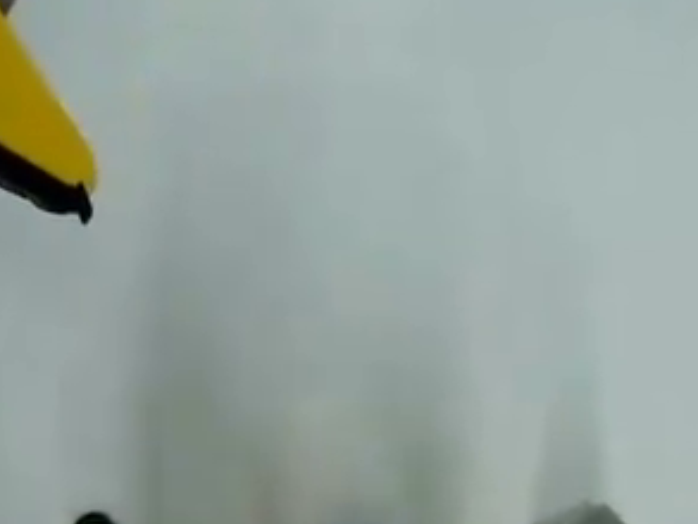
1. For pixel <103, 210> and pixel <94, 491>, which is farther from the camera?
pixel <103, 210>
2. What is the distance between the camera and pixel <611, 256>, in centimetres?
approximately 14.1 cm
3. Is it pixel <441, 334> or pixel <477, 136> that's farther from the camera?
pixel <477, 136>
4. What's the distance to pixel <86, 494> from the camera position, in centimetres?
approximately 11.7 cm
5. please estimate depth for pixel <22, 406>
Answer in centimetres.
approximately 12.6 cm
